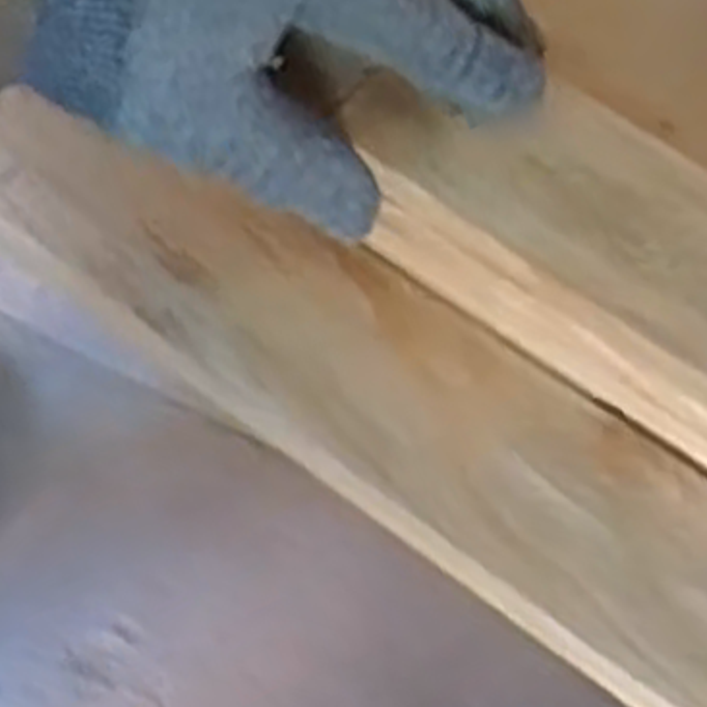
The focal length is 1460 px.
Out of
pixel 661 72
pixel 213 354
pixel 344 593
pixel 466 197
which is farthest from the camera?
pixel 344 593

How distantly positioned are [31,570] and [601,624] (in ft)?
2.370

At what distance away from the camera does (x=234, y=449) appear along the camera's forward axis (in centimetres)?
108.3

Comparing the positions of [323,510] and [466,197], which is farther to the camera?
[323,510]

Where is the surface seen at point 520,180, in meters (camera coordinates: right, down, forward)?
(0.047, -0.048, 0.405)

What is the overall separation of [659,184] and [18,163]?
0.198 meters

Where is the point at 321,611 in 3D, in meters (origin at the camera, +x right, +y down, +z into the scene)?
(-0.022, 0.181, 1.039)

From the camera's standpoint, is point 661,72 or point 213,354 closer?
point 213,354

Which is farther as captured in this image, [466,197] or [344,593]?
[344,593]

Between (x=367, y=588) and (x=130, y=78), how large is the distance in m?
0.704

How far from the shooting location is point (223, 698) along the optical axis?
102.1cm

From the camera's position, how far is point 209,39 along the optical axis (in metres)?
0.374

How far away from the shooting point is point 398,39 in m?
0.395

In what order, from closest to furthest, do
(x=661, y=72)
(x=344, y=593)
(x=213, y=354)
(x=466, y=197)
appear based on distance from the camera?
(x=466, y=197)
(x=213, y=354)
(x=661, y=72)
(x=344, y=593)

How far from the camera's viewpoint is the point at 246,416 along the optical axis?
0.432m

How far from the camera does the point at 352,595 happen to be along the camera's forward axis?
1.040 m

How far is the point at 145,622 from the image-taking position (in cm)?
104.3

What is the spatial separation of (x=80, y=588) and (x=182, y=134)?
2.327 feet

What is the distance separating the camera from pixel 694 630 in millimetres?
392

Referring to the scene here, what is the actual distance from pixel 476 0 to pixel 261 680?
69.9cm

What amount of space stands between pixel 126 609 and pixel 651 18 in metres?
0.672

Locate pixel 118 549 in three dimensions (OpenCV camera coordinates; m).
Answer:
(-0.168, 0.140, 1.061)

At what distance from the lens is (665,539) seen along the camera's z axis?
405mm
